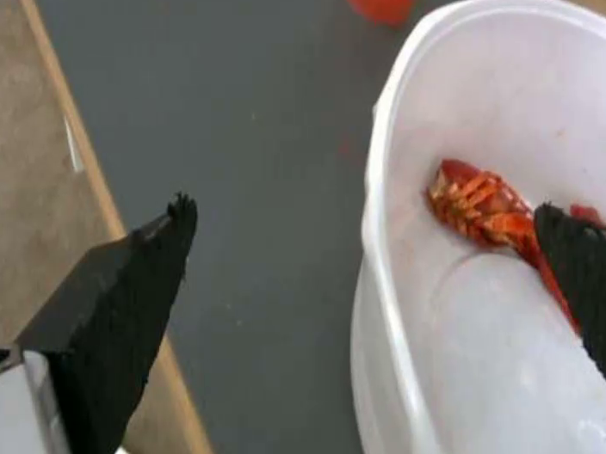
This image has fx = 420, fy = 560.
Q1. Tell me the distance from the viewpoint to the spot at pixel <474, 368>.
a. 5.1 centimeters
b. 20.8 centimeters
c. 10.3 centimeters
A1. b. 20.8 centimeters

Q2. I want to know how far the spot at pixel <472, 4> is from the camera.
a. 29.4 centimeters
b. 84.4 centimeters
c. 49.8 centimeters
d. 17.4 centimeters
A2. d. 17.4 centimeters

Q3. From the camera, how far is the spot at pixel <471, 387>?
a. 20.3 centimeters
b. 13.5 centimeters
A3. a. 20.3 centimeters

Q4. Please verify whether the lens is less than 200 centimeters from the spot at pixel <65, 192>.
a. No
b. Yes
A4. b. Yes

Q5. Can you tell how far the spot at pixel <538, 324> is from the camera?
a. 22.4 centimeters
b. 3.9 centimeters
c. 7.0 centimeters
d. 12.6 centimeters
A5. a. 22.4 centimeters

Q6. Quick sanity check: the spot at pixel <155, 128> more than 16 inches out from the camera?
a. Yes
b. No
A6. b. No

